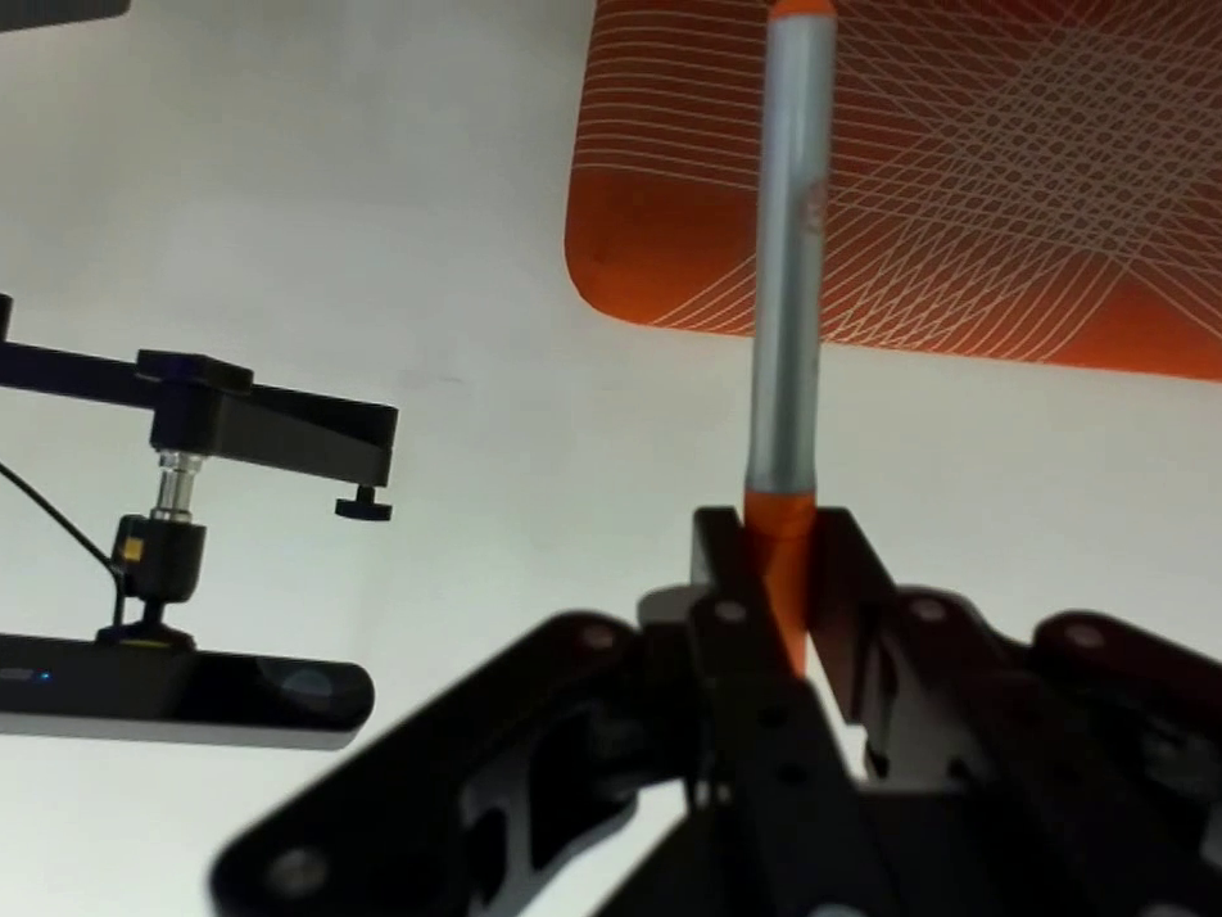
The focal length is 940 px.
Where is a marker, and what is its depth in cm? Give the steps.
Location: (800, 53)
Edge pixels: (754, 334), (819, 337)
Span in pixels = sqrt((819 - 754)^2 + (337 - 334)^2) = 65 px
Actual span ≈ 1.1 cm
Distance from the camera = focal length * actual span / span in pixels = 940 * 1.1 / 65 = 15.9 cm
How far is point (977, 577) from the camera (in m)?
0.924
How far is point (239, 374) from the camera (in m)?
0.388
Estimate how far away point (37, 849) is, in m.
1.053
